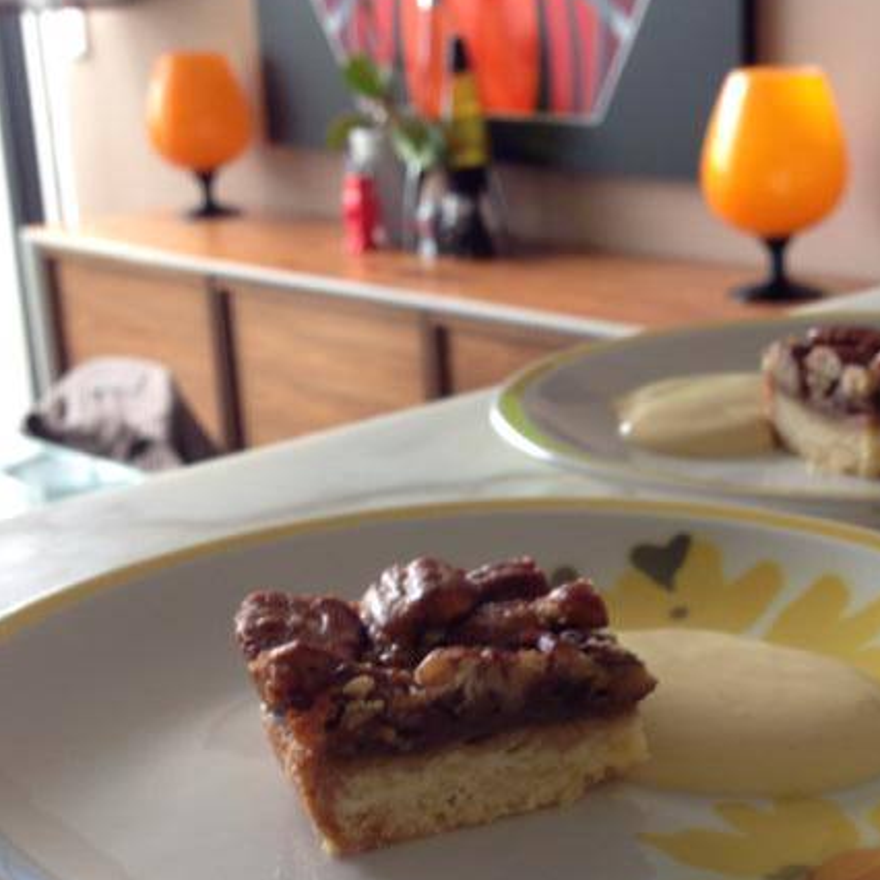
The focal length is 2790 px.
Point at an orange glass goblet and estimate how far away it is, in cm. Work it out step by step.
Position in the image: (773, 164)
Edges: (773, 300), (775, 67)
Size in the image = √((775 - 773)² + (300 - 67)²) = 233 px
Actual size ≈ 29.1 cm
Depth = focal length · actual size / size in the image = 2790 · 29.1 / 233 = 348.5 cm
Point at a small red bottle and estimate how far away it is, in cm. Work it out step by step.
Position in the image: (360, 193)
Edges: (360, 250), (362, 129)
Size in the image = √((362 - 360)² + (250 - 129)²) = 121 px
Actual size ≈ 17.6 cm
Depth = focal length · actual size / size in the image = 2790 · 17.6 / 121 = 405.8 cm
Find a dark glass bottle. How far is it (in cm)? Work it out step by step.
Position in the image: (463, 172)
Edges: (461, 38), (461, 259)
Size in the image = 259 - 38 = 221 px
Actual size ≈ 31.2 cm
Depth = focal length · actual size / size in the image = 2790 · 31.2 / 221 = 393.9 cm
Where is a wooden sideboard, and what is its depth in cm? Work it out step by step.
Position in the image: (335, 315)
Edges: (44, 315), (850, 284)
Size in the image = √((850 - 44)² + (315 - 284)²) = 807 px
Actual size ≈ 113.8 cm
Depth = focal length · actual size / size in the image = 2790 · 113.8 / 807 = 393.4 cm
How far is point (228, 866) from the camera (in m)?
1.854
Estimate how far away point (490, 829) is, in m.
1.873
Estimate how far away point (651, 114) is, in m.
3.783
